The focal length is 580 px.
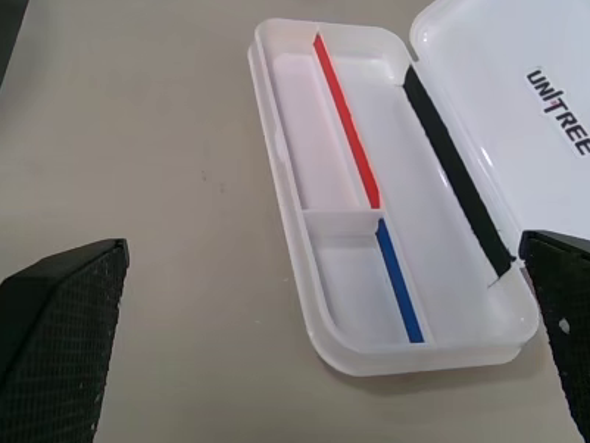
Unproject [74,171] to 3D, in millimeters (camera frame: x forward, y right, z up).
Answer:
(248, -95, 22)

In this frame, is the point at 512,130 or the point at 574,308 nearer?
the point at 574,308

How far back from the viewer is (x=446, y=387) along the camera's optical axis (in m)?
0.214

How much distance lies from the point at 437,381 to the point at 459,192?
9.2cm

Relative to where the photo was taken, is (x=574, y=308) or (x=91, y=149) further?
(x=91, y=149)

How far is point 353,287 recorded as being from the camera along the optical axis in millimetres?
233

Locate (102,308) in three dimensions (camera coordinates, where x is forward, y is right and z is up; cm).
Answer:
(8.9, -3.0, -1.3)

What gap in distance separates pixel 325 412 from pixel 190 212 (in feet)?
0.324

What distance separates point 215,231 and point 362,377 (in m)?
0.083

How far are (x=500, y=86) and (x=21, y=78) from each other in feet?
0.756

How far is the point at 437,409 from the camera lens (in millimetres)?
208

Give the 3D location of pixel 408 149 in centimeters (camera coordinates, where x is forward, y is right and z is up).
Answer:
(28.8, 5.6, 3.6)

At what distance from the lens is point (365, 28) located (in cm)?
32.1

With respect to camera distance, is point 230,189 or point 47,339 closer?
point 47,339

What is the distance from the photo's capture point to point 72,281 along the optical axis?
0.077m

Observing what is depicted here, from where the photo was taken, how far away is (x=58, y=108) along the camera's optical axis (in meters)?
0.268

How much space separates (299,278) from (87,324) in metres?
0.153

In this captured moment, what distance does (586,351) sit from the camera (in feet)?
0.275

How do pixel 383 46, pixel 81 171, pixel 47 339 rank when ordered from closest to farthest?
pixel 47 339 < pixel 81 171 < pixel 383 46

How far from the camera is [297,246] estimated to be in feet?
0.773

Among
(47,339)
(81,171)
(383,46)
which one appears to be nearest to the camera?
(47,339)

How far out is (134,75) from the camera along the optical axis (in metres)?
0.294

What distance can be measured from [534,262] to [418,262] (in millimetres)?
147
